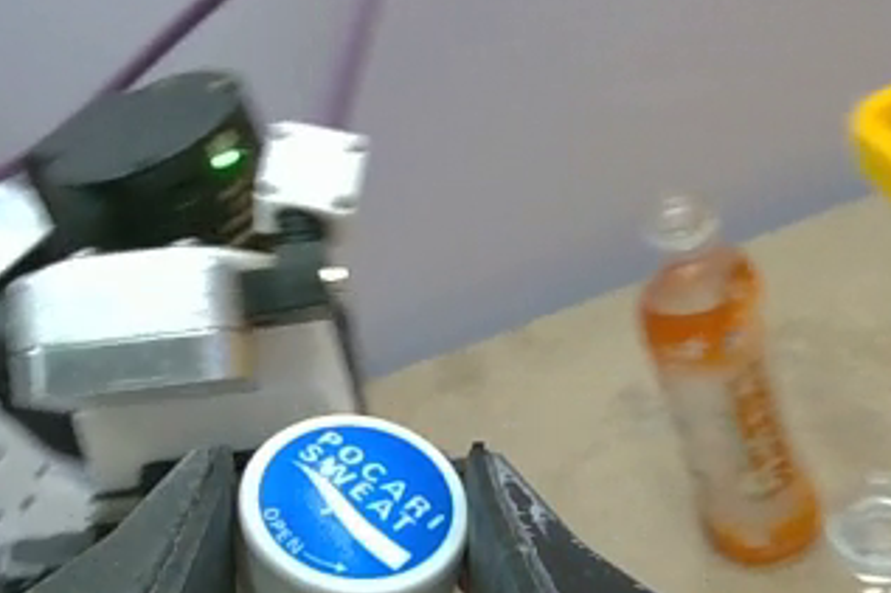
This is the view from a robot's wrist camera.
if the fingers only open to 30 mm, is the wet bottle at pixel 701,299 narrow enough for them? True or false?
false
When the wet bottle at pixel 701,299 is moved to the cap at pixel 352,510, is the motion up or down in the image?
down
Find the wet bottle at pixel 701,299 in the image. Is the cap at pixel 352,510 to the right or left of it?
left
To be at the wet bottle at pixel 701,299, must the cap at pixel 352,510 go farther from the camera or closer to it?
farther
